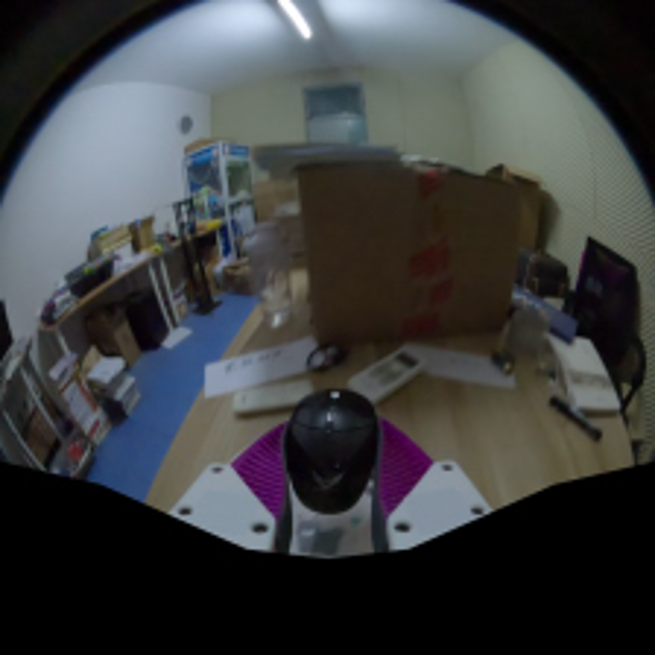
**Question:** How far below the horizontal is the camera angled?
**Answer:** ~31 degrees

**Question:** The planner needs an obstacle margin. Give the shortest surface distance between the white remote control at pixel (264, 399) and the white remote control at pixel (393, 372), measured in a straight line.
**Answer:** ~5.7 cm

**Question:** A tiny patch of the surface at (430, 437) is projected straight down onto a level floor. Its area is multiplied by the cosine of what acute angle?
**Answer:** ~0 degrees

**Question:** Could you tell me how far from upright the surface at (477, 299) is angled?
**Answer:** ~2 degrees

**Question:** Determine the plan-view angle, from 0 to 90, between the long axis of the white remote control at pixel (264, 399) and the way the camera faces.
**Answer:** ~80 degrees

